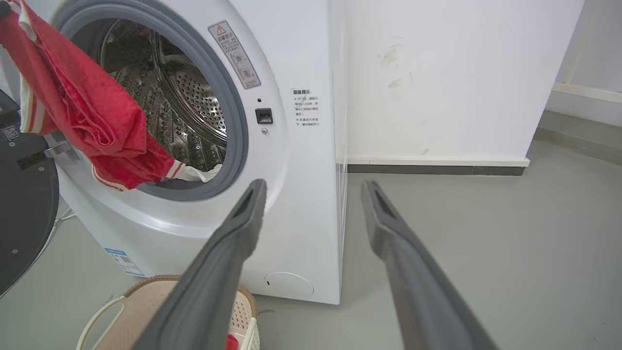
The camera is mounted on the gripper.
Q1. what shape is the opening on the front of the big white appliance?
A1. round

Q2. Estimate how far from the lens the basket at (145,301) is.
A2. 20.1 inches

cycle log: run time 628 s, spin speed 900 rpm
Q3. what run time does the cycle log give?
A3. 628 s

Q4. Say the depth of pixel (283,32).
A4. 10.2 inches

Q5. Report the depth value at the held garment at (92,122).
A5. 9.0 inches

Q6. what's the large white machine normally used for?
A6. It's used for washing clothes.

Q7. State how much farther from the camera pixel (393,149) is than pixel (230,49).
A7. 26.0 inches

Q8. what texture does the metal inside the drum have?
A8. perforated with small holes

